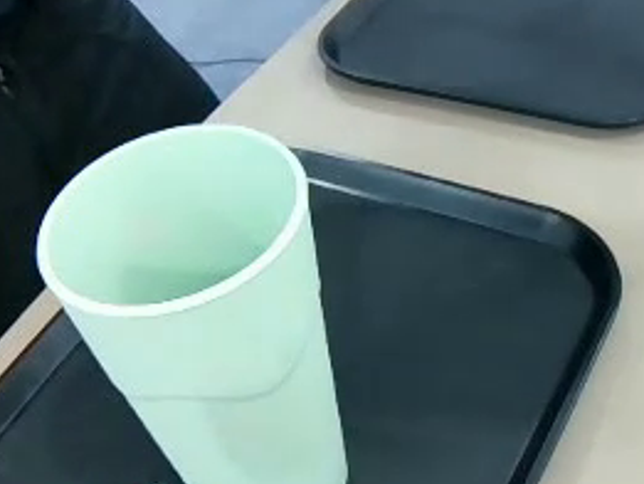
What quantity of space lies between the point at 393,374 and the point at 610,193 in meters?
0.173

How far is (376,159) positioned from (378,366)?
0.162 metres

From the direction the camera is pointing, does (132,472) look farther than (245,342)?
Yes

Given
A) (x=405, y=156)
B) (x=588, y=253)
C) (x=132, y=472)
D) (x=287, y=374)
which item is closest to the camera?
(x=287, y=374)

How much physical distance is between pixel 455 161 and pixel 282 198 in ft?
0.834

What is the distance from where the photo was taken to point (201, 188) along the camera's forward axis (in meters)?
0.313

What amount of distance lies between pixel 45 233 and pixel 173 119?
1.407ft

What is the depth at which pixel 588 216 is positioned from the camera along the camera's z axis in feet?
1.568

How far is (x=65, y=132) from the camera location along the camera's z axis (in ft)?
2.001

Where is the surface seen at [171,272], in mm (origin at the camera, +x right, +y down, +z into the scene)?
(-55, 11, 325)

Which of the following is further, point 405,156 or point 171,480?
point 405,156

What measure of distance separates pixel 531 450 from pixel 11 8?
0.416 meters

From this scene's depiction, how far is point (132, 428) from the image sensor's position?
420mm

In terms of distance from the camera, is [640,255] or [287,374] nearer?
[287,374]

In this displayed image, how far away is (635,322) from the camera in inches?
16.51

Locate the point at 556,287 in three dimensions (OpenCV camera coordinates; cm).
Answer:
(11.8, 2.3, 44.0)

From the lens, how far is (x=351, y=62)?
24.43 inches

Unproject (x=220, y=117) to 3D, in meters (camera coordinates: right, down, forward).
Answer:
(-0.070, -0.084, 0.603)

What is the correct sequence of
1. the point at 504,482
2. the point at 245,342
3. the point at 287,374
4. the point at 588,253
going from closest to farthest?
the point at 245,342 < the point at 287,374 < the point at 504,482 < the point at 588,253

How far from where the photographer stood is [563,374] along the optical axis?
1.316 feet

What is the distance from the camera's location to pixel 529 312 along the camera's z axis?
43.2cm

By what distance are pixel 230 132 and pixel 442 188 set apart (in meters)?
0.215

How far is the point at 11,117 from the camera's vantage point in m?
0.578
